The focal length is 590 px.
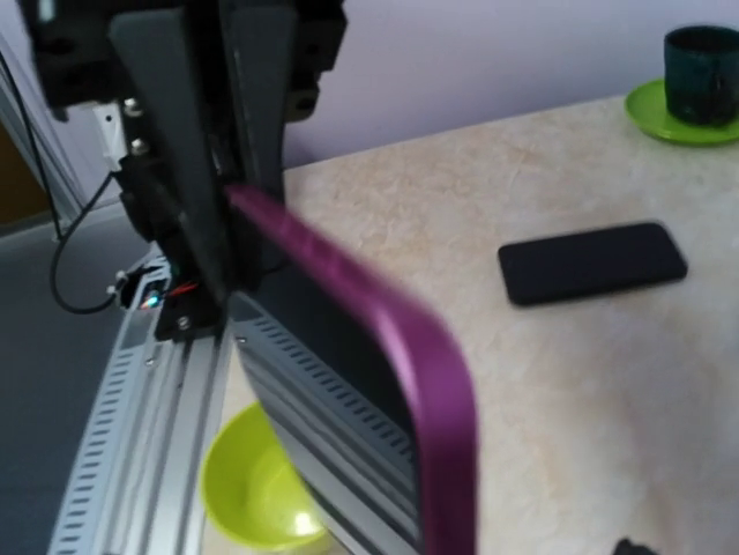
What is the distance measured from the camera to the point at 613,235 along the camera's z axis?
1.557 feet

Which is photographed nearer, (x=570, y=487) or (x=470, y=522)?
(x=470, y=522)

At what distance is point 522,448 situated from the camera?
363 millimetres

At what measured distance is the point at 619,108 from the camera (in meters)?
0.637

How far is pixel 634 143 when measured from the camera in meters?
0.577

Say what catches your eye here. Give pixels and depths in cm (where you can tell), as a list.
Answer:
- green saucer [651,117]: 60.1 cm
- phone [381,382]

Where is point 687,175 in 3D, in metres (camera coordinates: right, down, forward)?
(0.310, -0.098, 0.518)

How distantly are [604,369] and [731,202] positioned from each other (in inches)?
8.84

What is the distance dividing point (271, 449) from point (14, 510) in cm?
23.5

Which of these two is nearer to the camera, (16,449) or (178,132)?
(178,132)

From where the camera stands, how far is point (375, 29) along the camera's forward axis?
2.131ft

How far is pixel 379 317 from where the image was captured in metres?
0.069

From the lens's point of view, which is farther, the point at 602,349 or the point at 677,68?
the point at 677,68

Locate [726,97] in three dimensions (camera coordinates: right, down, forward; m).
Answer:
(0.368, -0.182, 0.527)

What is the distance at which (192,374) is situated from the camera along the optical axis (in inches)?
19.27

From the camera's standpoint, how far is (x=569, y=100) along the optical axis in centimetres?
70.9

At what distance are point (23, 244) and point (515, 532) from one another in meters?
0.751

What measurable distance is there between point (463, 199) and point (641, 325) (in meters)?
0.231
